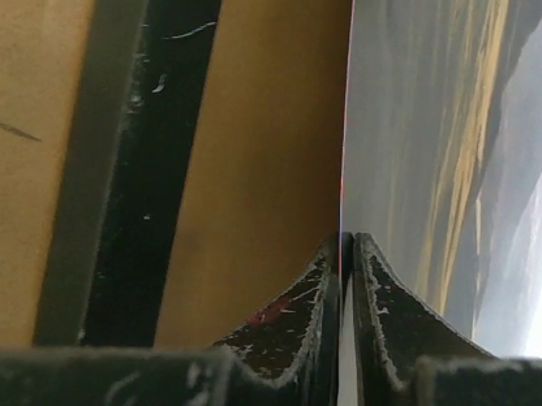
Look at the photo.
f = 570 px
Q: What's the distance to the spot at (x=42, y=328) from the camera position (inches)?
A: 5.9 in
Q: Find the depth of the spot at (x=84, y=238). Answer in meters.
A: 0.138 m
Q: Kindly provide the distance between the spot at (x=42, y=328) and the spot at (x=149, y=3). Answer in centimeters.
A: 8.3 cm
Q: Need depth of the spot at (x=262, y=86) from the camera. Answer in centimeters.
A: 18.2 cm
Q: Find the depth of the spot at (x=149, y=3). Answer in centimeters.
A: 12.6 cm
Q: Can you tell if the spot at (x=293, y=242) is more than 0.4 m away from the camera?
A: No
